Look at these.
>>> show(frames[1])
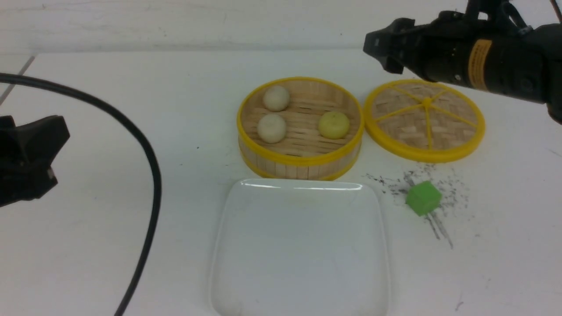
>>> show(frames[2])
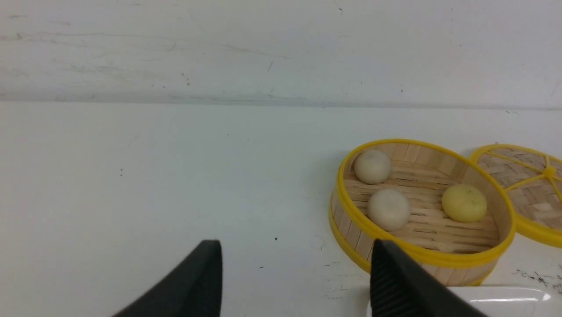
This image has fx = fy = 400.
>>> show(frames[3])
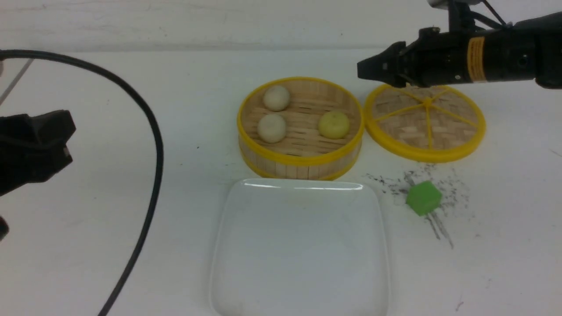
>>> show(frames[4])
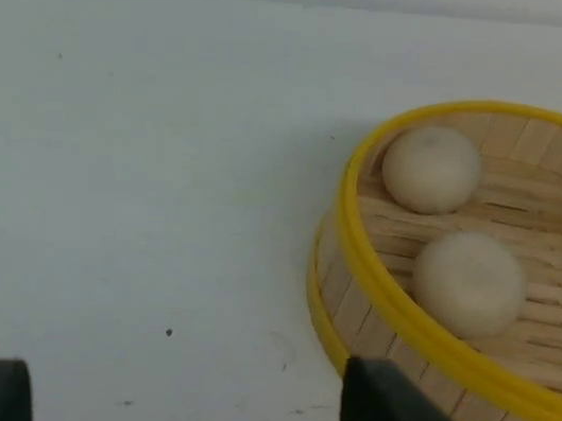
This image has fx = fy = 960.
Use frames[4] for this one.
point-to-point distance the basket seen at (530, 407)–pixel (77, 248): 0.233 meters
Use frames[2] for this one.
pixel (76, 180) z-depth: 0.552 meters
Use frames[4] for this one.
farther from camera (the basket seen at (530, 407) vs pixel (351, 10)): pixel (351, 10)
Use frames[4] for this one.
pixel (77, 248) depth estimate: 0.503 meters
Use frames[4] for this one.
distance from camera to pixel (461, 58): 0.753 meters
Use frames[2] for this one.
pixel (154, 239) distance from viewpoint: 0.486 meters
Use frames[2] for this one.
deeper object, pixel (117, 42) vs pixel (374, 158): pixel (117, 42)
